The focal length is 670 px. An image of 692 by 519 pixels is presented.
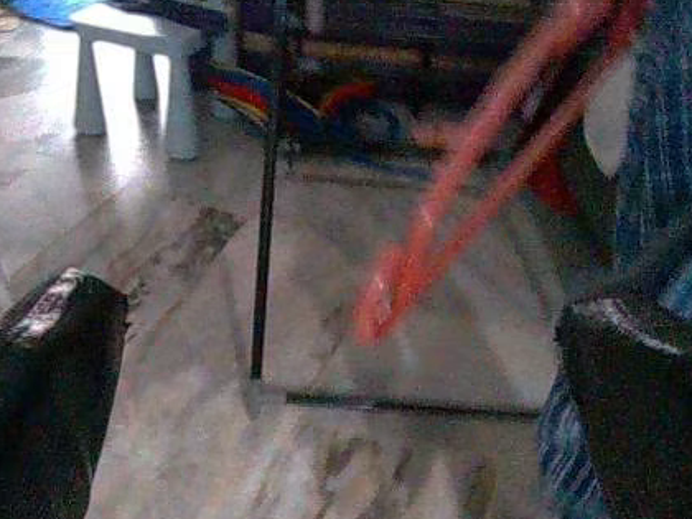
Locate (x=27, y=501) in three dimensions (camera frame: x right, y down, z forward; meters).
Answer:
(-0.032, 0.024, 0.064)

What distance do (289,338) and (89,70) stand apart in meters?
0.805

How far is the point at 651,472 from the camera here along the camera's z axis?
0.080m

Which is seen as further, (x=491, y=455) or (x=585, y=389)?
(x=491, y=455)

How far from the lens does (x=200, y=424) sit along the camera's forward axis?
95.7 cm

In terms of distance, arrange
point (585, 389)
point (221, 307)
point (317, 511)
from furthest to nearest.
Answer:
1. point (221, 307)
2. point (317, 511)
3. point (585, 389)

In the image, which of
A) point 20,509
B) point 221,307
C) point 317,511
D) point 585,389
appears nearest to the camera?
point 20,509

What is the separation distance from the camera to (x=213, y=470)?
0.900 meters

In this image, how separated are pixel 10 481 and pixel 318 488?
2.933ft

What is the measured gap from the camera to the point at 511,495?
94.4 cm

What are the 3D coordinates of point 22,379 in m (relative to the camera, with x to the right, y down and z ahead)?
(-0.033, 0.012, 0.066)

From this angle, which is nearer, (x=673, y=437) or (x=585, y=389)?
(x=673, y=437)

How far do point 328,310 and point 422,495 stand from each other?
14.90 inches

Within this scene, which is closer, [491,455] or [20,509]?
[20,509]

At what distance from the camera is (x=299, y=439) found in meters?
0.964

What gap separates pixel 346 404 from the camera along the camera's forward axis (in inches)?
40.00

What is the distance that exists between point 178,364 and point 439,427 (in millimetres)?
414

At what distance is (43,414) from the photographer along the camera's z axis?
6.7cm

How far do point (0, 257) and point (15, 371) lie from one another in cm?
125.7

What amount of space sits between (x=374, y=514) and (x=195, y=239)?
0.650m

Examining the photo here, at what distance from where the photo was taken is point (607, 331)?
3.60 inches

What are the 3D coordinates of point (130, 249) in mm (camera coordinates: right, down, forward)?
(-409, -19, 1246)

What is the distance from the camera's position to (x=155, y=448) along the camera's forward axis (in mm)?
911
